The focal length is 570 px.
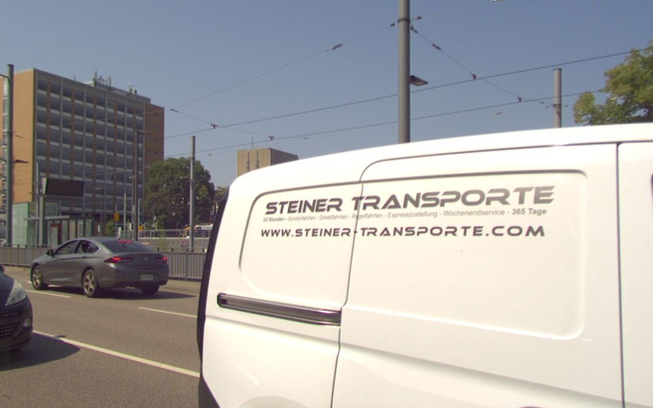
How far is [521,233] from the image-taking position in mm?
1723

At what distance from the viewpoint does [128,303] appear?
504 inches

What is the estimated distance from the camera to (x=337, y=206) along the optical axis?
2.31m

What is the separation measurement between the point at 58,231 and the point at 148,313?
119 ft

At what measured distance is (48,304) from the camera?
1200 centimetres

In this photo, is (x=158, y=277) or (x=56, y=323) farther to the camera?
(x=158, y=277)

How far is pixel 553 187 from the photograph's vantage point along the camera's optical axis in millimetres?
1787

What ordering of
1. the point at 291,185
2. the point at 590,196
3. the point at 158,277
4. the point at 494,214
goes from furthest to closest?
the point at 158,277 > the point at 291,185 > the point at 494,214 > the point at 590,196

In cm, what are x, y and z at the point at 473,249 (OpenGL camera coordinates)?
(45, -14, -180)

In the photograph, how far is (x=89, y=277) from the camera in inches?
518

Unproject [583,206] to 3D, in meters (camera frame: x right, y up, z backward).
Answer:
(0.73, -0.01, -1.68)

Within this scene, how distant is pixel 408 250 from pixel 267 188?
2.61 ft

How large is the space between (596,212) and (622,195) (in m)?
0.09

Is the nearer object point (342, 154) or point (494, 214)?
point (494, 214)

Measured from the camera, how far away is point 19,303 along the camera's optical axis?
6.50 m

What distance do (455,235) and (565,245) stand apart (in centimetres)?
33

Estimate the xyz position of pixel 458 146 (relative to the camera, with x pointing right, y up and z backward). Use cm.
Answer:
(45, 19, -202)

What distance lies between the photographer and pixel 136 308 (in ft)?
38.2

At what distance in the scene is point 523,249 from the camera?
5.58ft

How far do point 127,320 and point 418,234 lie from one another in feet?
28.9

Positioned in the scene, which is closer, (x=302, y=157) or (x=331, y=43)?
(x=331, y=43)

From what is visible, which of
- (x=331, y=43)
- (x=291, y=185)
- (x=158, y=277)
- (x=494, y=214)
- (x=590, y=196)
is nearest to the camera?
(x=590, y=196)

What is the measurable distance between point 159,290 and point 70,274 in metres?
2.91
